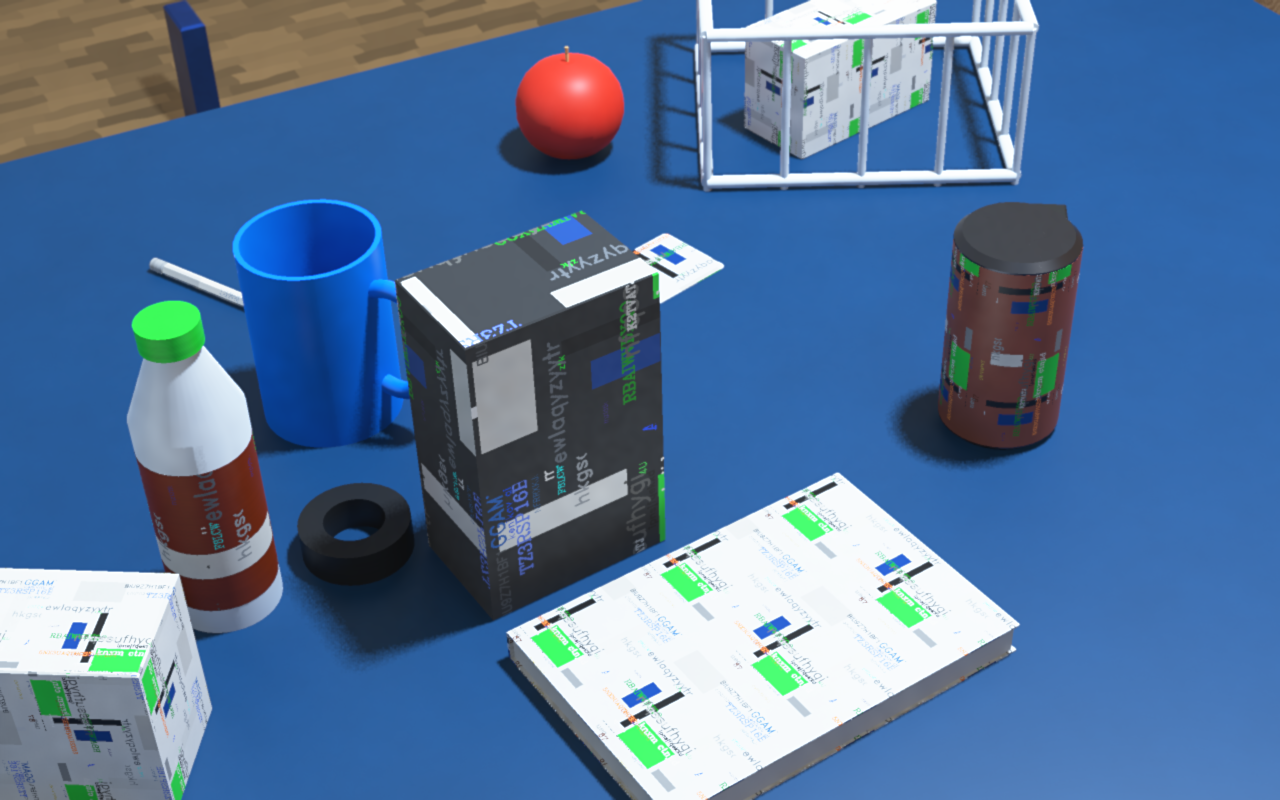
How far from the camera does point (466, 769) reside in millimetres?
836

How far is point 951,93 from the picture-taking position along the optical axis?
1.32 meters

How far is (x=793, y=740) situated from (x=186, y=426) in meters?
0.31

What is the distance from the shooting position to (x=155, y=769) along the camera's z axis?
80.1 cm

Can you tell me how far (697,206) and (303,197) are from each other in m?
0.26

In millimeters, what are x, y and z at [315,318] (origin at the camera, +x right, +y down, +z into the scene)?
(-170, -43, 967)

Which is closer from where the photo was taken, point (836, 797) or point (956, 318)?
point (836, 797)

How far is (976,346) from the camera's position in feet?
3.17

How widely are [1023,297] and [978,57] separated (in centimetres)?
45.2

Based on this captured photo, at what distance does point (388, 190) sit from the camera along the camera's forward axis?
1.23 m

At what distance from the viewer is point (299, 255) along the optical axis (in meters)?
1.03

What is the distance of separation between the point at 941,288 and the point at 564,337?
364mm

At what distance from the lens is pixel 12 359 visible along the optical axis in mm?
1094

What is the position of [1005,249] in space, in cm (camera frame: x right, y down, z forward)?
(18.6, -7.7, 93.9)

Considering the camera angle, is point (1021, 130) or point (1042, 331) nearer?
point (1042, 331)

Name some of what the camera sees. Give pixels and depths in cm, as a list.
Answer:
- mug (320, 321): 96.9 cm
- box (536, 408): 85.1 cm

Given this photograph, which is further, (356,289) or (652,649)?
(356,289)

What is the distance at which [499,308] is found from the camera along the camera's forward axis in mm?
831
